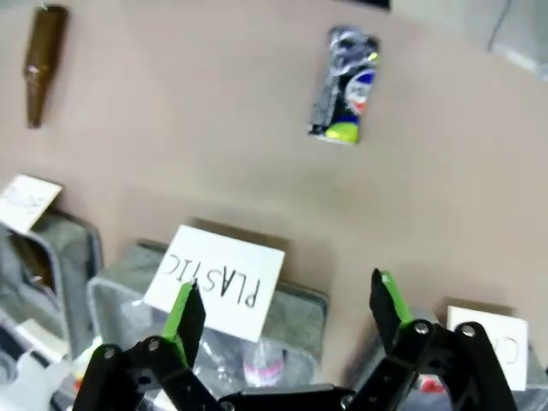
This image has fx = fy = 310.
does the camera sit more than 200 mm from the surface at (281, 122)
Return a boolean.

True

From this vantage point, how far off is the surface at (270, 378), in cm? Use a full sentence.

From the viewpoint of this photo, the surface at (270, 378) is 36.7 cm away.

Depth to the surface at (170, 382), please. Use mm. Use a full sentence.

The surface at (170, 382) appears at a camera distance of 81 mm.

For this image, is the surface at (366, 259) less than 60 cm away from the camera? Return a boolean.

True

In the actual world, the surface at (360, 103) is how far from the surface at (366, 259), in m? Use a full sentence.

A straight line from the surface at (360, 103) to the surface at (366, 259) would be 0.178 m long.

